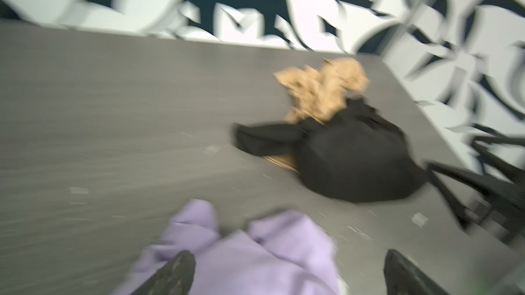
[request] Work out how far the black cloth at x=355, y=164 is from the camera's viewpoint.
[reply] 324 millimeters
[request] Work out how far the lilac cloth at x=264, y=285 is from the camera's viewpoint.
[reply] 204 millimeters
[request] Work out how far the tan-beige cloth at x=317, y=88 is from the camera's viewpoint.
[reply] 462 millimeters
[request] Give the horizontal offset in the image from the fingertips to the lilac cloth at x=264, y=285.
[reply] Left 21 millimeters
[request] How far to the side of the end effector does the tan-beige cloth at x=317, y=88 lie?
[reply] Right 79 millimeters
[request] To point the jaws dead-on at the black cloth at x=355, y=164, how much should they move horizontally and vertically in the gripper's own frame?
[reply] Right 119 millimeters / down 75 millimeters
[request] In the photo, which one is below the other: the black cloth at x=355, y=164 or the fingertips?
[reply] The fingertips
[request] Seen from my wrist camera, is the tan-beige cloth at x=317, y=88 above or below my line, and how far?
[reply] Up 6 millimeters
